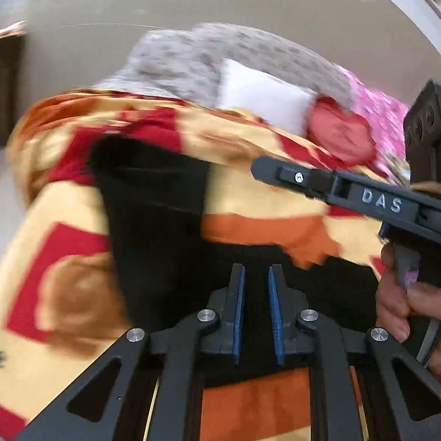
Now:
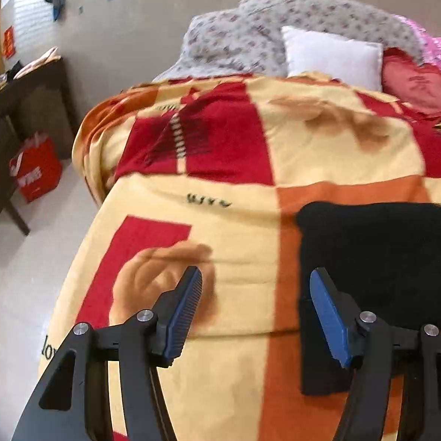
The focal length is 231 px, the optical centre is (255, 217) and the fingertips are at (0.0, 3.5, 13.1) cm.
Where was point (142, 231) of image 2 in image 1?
[69, 238]
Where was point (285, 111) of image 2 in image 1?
[207, 144]
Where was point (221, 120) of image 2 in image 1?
[152, 144]
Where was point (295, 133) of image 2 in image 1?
[213, 166]
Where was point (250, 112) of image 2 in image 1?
[178, 141]
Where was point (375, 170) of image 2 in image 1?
[281, 207]
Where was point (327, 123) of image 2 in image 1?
[243, 161]
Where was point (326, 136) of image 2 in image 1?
[240, 172]
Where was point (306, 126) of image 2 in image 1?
[223, 161]
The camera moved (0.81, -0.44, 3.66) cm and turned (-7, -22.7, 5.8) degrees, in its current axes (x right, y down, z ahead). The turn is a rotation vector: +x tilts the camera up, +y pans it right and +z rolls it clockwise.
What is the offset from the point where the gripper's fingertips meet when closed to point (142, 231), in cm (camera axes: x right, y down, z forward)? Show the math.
Match in image 1: (69, 238)
Lens distortion: too large to triangulate
Estimated depth ≈ 23.8 cm
Right of the camera ≈ -12.7 cm
Down from the camera ≈ 1.5 cm
From the fingertips = (right, down, depth) - fingertips = (-12.7, 1.5, 23.8) - (0.0, 3.5, 13.1) = (-12.7, -2.0, 10.7) cm
Between the fingers? no
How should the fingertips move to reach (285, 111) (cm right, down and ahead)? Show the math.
Match in image 1: (207, 144)
Lens distortion: too large to triangulate
Estimated depth ≈ 31.0 cm
Right of the camera ≈ 4.4 cm
Down from the camera ≈ -15.6 cm
From the fingertips = (right, down, depth) - fingertips = (4.4, -15.6, 31.0) - (0.0, 3.5, 13.1) = (4.4, -19.1, 17.9) cm
Between the fingers? no
